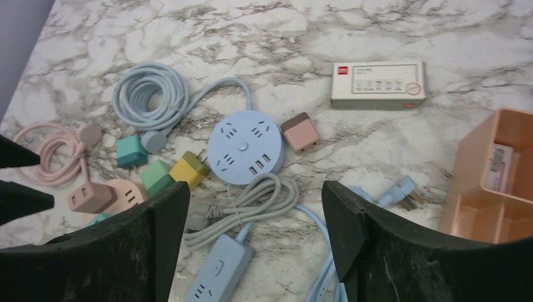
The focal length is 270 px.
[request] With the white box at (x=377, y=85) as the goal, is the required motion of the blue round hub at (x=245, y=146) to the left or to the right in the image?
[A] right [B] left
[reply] A
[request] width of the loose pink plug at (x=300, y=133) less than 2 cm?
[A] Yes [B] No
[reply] B
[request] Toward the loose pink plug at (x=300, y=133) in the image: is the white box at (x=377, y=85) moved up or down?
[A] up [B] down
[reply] B
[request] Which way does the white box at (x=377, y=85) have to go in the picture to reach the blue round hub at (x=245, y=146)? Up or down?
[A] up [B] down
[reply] B
